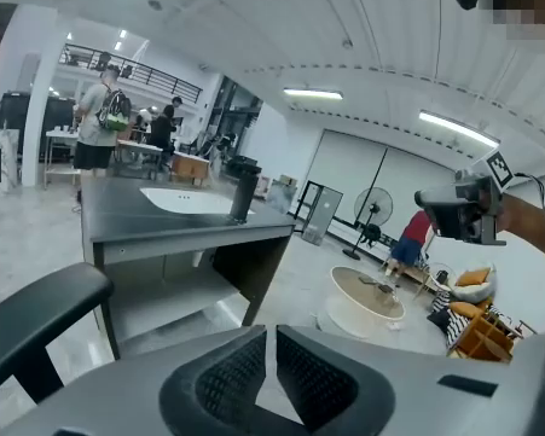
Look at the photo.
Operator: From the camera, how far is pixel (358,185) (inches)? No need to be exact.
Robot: It's 168 in away.
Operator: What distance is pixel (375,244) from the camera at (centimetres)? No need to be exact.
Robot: That's 387 cm.
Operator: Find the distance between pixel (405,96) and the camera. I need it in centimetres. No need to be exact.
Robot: Roughly 226 cm.
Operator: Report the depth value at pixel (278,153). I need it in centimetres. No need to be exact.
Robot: Estimated at 533 cm.
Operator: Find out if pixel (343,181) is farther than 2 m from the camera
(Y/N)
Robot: Y.
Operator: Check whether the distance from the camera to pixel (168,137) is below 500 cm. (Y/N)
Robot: Y.
